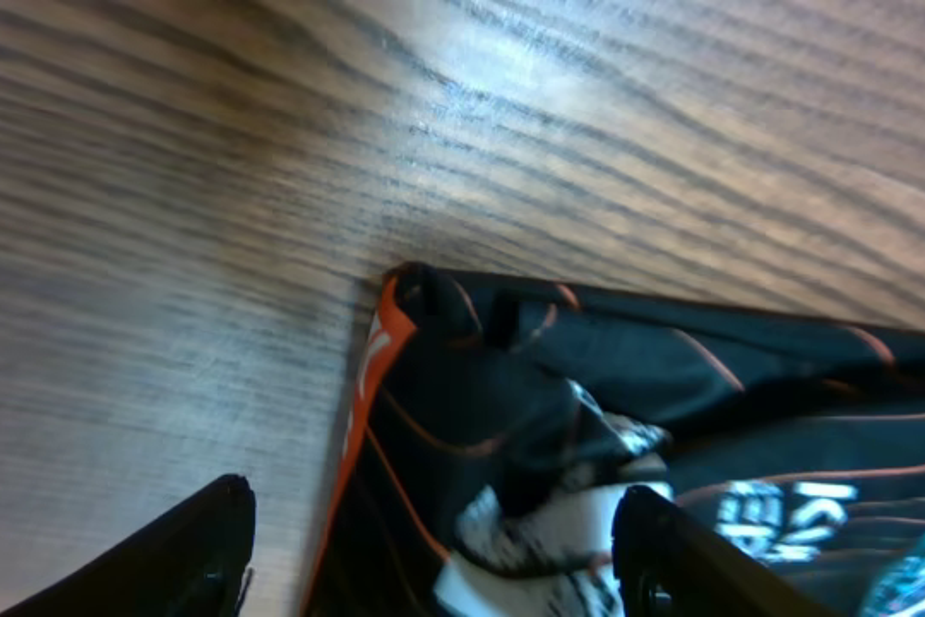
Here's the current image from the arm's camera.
- How distant is the dark garment located at (x=626, y=393) from the gripper fingertips in cm? Leave out the unit.
= 6.0
